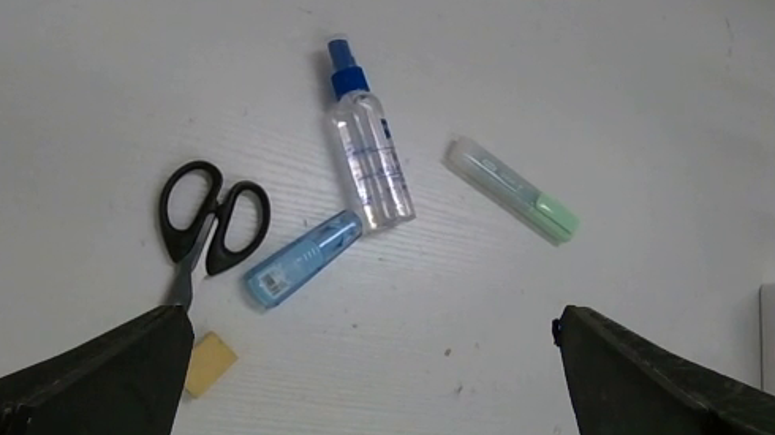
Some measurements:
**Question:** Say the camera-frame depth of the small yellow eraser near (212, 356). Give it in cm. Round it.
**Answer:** ~35 cm

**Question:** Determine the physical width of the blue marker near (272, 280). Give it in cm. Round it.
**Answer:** ~2 cm

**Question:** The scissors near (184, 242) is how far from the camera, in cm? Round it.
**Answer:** ~35 cm

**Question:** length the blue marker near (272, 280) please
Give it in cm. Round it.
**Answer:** ~8 cm

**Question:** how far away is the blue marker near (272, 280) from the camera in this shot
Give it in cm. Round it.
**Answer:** ~36 cm

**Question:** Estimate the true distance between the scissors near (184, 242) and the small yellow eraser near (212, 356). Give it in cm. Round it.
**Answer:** ~7 cm

